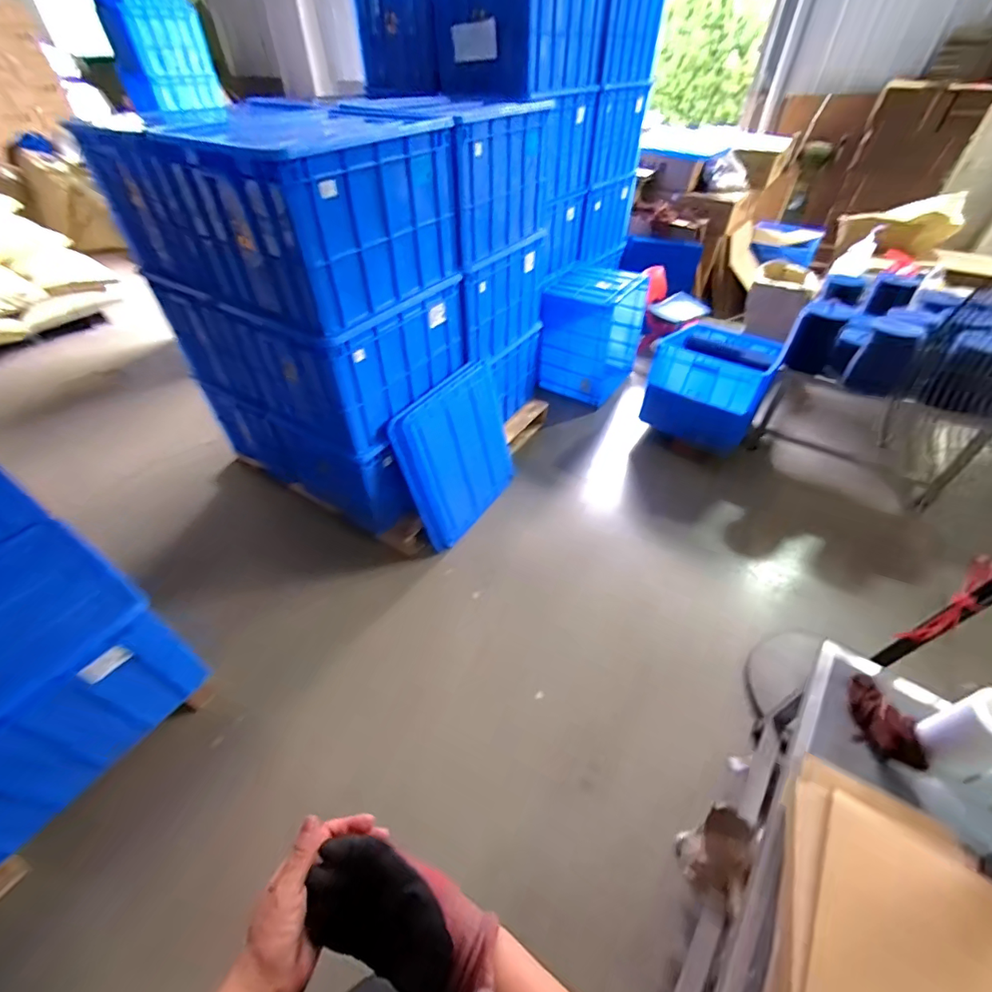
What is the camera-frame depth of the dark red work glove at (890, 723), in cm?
94.8
